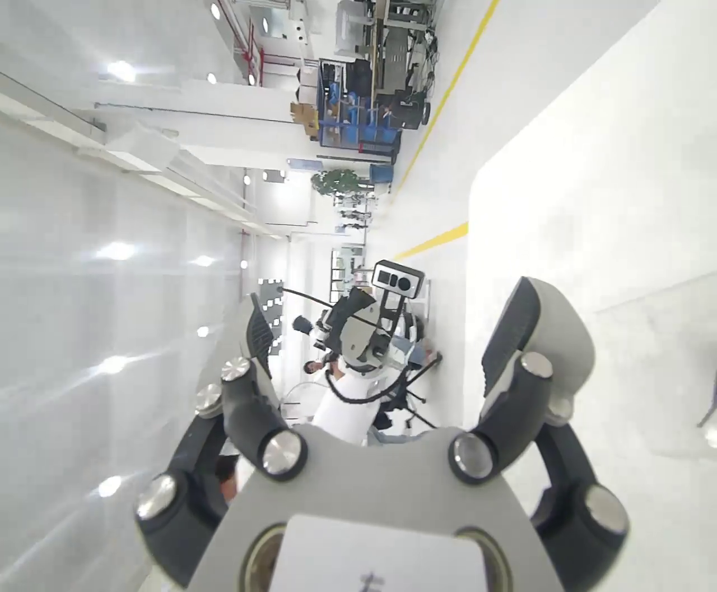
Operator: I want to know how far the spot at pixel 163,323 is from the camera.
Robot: 468.1 centimetres.
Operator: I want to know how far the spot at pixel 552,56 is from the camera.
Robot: 122.4 centimetres.
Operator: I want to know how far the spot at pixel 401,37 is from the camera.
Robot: 325.5 centimetres.
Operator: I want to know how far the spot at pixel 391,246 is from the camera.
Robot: 517.3 centimetres.
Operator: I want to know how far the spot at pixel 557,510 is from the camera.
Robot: 6.1 centimetres.
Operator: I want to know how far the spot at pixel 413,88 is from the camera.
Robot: 363.1 centimetres.
